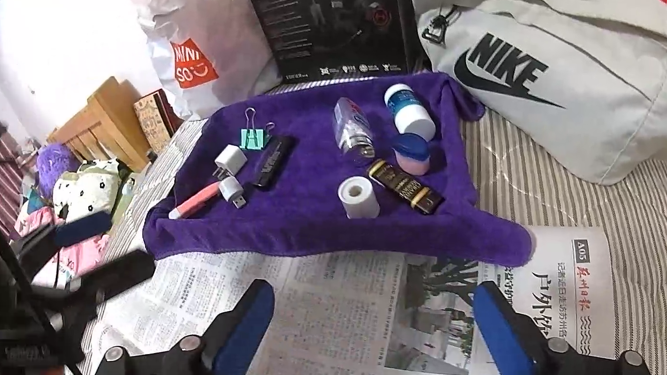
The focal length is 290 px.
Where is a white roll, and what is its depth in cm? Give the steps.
Position in the image: (356, 192)
Edge pixels: (342, 204), (374, 193)
Span in pixels = √((374 - 342)² + (204 - 193)²) = 34 px
Physical span ≈ 2.6 cm
Distance from the camera = focal length · physical span / span in pixels = 290 · 2.6 / 34 = 22.2 cm
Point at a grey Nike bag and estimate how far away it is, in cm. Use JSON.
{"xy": [559, 39], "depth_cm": 18.6}
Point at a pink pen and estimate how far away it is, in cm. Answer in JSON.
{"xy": [197, 201], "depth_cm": 28.9}
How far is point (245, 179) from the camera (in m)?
0.318
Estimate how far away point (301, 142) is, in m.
0.335
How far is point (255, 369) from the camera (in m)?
0.194
